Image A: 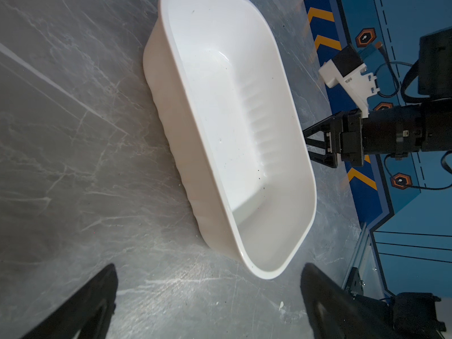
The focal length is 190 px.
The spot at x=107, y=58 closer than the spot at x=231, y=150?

yes

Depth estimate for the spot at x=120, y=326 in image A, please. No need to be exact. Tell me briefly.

13cm or so.

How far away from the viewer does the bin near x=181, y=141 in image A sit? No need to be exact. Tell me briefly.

It's 15cm away.

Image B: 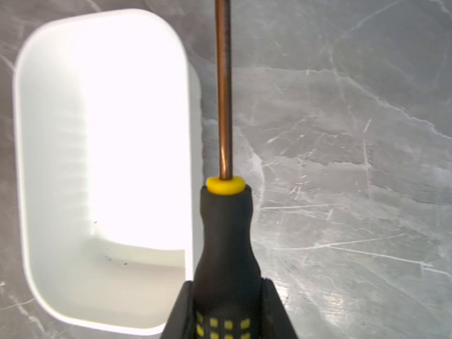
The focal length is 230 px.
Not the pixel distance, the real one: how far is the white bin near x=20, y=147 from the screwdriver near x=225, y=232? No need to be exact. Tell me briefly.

They're about 24cm apart.

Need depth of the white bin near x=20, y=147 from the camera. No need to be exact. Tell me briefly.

That's 22cm.

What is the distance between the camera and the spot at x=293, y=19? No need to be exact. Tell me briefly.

It's about 21cm away.

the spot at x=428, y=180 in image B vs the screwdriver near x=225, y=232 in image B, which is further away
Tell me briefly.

The spot at x=428, y=180 in image B, by depth.

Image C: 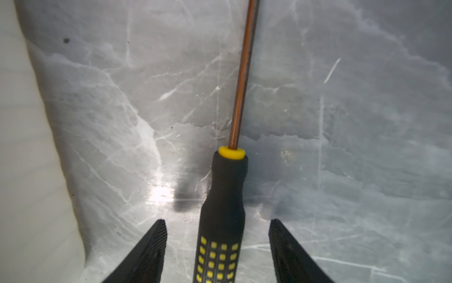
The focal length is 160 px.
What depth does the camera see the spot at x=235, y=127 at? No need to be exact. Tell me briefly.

That's 8cm.

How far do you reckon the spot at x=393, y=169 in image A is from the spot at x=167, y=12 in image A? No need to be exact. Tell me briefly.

Just about 73cm.

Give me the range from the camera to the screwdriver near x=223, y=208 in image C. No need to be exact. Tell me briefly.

Its depth is about 8cm.

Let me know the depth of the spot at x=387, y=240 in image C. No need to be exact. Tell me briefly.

10cm from the camera.

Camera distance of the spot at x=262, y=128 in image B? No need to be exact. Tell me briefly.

Approximately 22cm.

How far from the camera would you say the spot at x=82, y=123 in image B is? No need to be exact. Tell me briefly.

Estimated at 26cm.

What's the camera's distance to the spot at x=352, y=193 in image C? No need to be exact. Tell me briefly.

Approximately 9cm.

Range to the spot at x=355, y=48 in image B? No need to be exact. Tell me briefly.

Roughly 20cm.

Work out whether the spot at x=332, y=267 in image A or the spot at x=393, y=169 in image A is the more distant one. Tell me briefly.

the spot at x=393, y=169 in image A

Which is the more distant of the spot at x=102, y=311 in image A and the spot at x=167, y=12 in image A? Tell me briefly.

The spot at x=167, y=12 in image A is deeper.

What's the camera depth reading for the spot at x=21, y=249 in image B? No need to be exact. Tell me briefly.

Depth: 31cm.

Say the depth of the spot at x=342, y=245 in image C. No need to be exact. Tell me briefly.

10cm, roughly.

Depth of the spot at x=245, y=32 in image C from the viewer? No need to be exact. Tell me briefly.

Estimated at 8cm.

